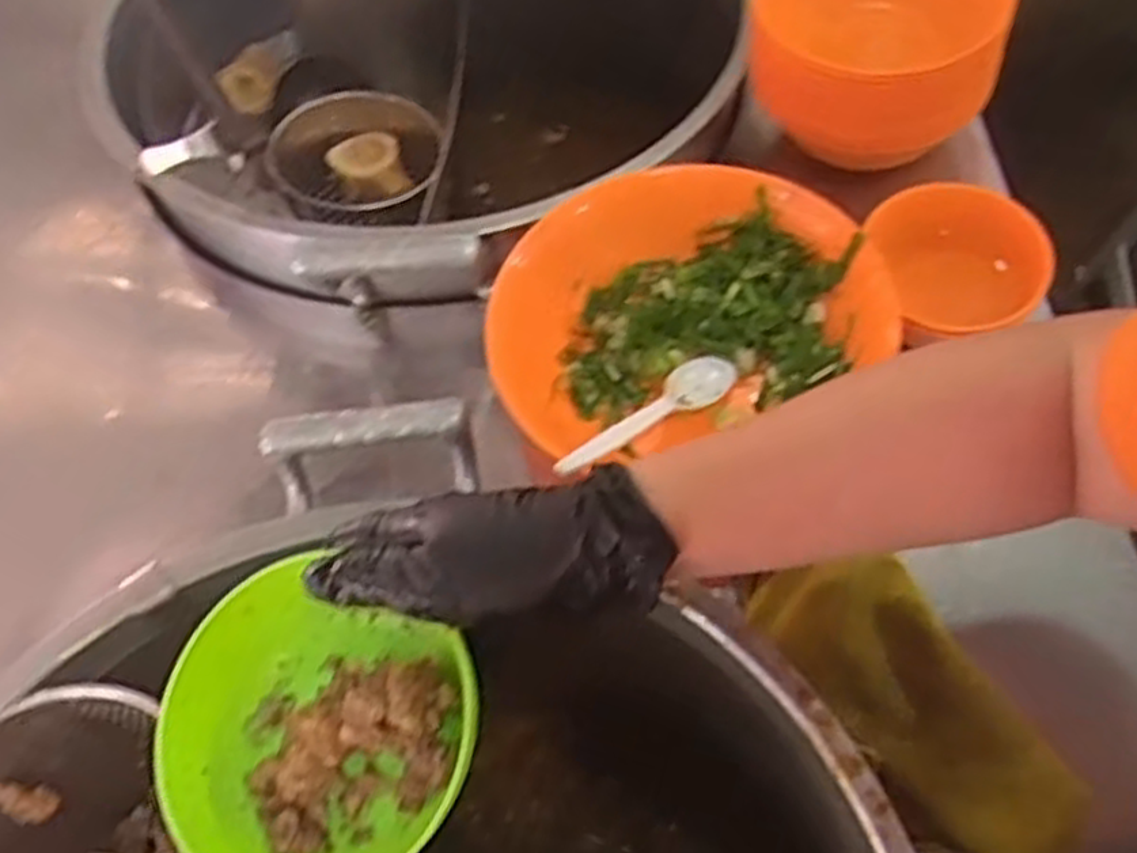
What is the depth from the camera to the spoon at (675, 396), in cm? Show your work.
Opposite edges: (554, 465), (737, 371)
True span parallel to the image plane ≈ 11.2 cm
Span in pixels = √((737 - 554)² + (465 - 371)²) = 206 px
Focal length ≈ 970 px
Distance = focal length × true span / span in pixels = 970 × 11.2 / 206 = 52.7 cm
